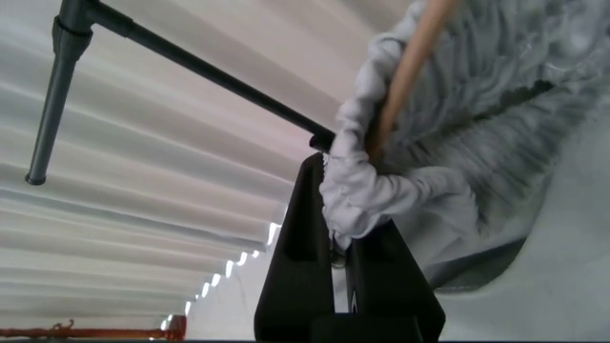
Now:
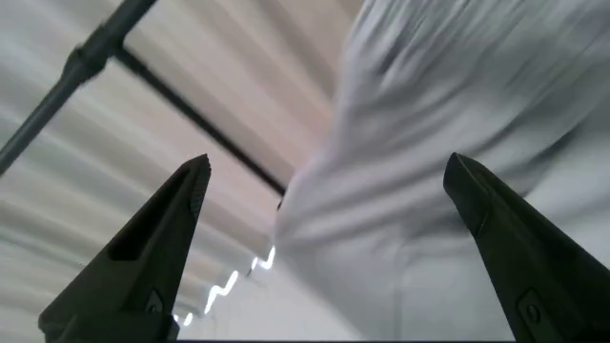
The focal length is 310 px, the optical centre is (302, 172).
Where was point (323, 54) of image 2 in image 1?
out of view
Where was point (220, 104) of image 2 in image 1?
[233, 41]
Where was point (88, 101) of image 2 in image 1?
[105, 68]
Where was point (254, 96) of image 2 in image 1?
[266, 25]
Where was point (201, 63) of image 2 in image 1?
out of view
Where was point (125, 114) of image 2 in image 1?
[144, 74]
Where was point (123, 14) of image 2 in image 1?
out of view
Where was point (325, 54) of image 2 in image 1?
out of view
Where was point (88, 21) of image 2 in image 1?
out of view
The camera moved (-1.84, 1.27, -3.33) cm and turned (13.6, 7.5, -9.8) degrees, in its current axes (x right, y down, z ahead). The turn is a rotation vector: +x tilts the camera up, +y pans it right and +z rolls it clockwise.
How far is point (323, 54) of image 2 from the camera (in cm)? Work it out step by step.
Match in image 1: out of view, so can't triangulate
Depth ≈ 111.8 cm
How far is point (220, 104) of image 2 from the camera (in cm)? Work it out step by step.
Match in image 1: (233, 41)
Lens distortion: small
With the camera's turn undone = (233, 41) rotated by (-13.6, -7.5, 9.8) degrees = (212, 106)
Parallax in x = 212 − 220 = -8 px, too small to triangulate
Depth ≈ 120.1 cm
